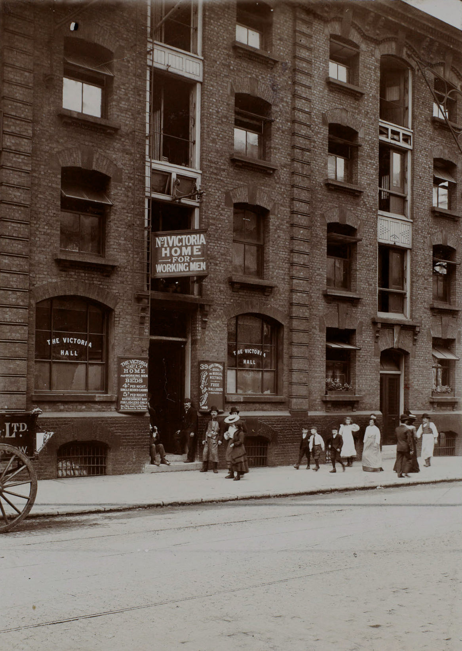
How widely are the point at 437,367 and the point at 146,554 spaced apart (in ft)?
66.3

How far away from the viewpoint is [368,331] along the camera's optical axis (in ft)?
80.3

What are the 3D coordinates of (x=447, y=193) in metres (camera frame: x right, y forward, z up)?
(8.34, 28.12, 5.10)

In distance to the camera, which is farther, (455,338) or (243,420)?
(455,338)

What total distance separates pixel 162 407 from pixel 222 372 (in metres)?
1.98

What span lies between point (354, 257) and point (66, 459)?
11.8 meters

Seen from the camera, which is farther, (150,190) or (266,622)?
(150,190)

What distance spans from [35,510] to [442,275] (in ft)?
64.6

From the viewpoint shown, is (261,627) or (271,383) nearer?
(261,627)

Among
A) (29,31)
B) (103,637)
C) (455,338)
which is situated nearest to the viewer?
(103,637)

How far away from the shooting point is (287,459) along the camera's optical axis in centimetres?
2202

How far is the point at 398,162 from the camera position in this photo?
26.3m

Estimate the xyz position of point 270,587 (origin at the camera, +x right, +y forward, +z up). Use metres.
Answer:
(0.40, 7.29, -2.62)

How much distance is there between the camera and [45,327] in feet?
58.0

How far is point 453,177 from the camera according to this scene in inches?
1106

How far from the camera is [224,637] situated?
18.8 ft

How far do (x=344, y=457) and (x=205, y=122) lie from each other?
11.0 meters

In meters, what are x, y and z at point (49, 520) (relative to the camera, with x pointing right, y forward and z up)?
(-2.94, 11.81, -3.17)

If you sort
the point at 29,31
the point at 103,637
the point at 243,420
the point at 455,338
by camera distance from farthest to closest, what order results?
the point at 455,338 → the point at 243,420 → the point at 29,31 → the point at 103,637

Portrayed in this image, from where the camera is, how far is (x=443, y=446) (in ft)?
89.1

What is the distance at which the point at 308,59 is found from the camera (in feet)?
76.0

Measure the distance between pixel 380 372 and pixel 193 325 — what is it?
7886mm

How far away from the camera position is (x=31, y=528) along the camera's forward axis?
35.7ft
